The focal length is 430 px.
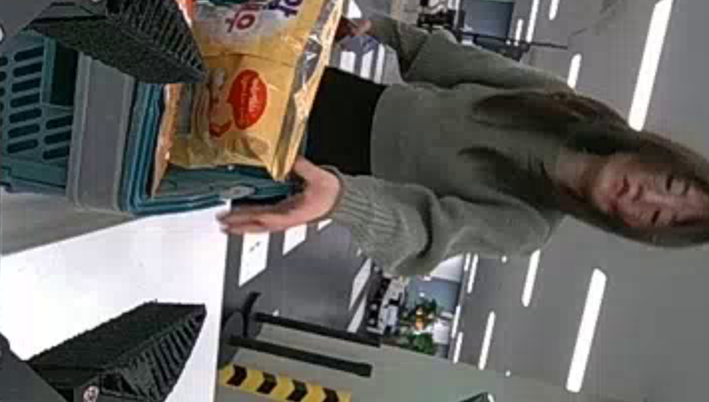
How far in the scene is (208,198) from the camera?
311 mm

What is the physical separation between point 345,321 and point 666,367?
502.4cm

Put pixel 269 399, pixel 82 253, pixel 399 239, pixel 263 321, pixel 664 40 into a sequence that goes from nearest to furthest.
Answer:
pixel 82 253
pixel 399 239
pixel 269 399
pixel 263 321
pixel 664 40

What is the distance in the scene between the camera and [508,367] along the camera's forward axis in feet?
21.680

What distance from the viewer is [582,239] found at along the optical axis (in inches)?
181.66

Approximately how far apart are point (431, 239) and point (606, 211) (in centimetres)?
34.5

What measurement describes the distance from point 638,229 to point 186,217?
0.771 meters

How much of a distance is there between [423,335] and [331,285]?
6.352m

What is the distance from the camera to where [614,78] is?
4484 mm

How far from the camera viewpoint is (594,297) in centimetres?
390.9

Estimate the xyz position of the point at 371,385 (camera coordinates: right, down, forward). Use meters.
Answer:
(0.104, 1.126, 2.650)

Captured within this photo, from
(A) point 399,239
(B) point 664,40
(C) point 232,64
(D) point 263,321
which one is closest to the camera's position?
(C) point 232,64

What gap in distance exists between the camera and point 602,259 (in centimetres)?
399.0

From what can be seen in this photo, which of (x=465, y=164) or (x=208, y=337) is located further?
(x=465, y=164)

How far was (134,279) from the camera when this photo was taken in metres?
0.515

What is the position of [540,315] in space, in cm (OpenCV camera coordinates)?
(240.5, 148.1, 554.8)

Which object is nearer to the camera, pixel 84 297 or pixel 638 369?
pixel 84 297

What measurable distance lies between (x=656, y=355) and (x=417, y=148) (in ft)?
9.649

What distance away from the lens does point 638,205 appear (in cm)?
75.3

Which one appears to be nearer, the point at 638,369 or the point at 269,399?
the point at 269,399

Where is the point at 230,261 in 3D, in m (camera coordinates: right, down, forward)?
(-0.710, 0.347, 2.483)

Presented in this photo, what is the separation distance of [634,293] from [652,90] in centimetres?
170.8

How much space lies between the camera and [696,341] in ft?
8.149
